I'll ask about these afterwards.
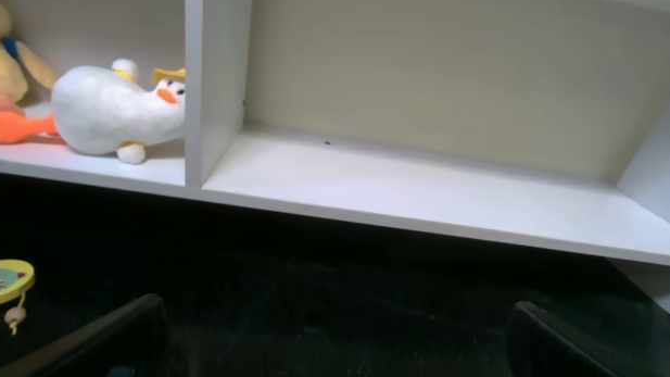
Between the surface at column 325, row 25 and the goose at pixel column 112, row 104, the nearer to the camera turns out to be the goose at pixel column 112, row 104.
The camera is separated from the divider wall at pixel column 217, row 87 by 32.1cm.
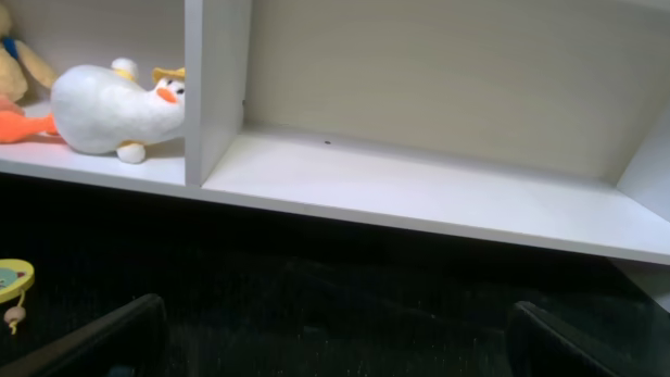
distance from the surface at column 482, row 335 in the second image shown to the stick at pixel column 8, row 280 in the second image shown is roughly 40.0cm
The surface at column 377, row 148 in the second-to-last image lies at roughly 48.1cm from the camera.
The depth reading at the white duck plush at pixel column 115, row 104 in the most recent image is 30.6cm.
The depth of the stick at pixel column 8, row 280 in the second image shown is 27.5cm.
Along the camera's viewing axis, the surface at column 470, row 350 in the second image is 30.9cm out.
